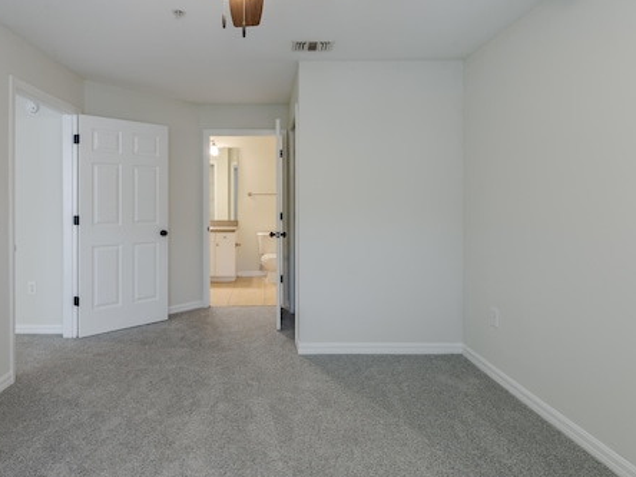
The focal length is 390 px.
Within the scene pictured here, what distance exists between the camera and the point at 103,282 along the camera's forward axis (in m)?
3.53

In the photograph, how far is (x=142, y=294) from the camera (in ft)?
12.5

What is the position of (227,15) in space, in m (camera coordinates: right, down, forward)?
(-0.56, -1.36, 2.31)

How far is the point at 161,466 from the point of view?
1749 mm

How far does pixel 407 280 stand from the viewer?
10.4 ft

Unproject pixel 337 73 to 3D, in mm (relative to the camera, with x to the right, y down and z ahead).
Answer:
(144, -1295, 3035)

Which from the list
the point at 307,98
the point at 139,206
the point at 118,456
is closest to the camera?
the point at 118,456

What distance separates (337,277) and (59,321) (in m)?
2.60

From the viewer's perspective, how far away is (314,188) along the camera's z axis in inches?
121

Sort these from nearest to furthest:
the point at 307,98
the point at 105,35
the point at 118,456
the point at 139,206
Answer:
the point at 118,456 → the point at 105,35 → the point at 307,98 → the point at 139,206

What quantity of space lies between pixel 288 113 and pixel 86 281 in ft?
8.74

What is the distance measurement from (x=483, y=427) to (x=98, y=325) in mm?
3227

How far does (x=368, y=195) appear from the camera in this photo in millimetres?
3104

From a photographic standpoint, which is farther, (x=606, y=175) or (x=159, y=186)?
(x=159, y=186)

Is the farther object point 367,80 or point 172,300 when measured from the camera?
point 172,300

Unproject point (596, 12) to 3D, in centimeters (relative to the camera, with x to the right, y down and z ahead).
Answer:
(131, -107, 187)

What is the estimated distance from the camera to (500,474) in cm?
176

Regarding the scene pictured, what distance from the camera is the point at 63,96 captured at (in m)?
3.14

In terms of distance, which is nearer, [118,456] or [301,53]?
[118,456]

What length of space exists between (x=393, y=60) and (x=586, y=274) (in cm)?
203

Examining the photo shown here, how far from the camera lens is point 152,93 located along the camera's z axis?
3927mm

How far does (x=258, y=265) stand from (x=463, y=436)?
516 cm

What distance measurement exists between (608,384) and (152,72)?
3754 mm
